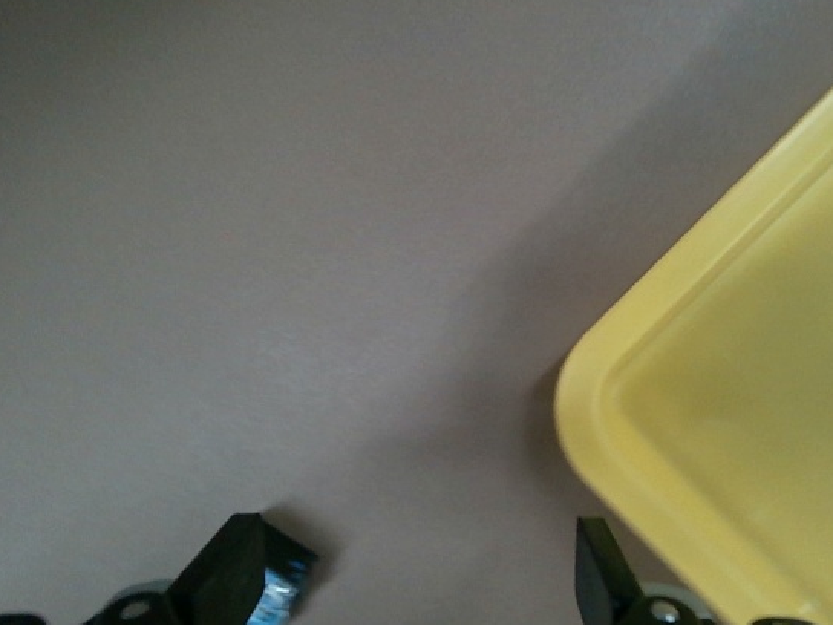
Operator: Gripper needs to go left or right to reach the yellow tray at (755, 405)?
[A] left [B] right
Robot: [B]
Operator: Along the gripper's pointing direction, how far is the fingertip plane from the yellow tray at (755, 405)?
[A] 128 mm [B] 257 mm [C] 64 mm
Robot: [C]
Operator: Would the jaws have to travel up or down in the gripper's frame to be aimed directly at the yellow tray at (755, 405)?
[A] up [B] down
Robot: [A]
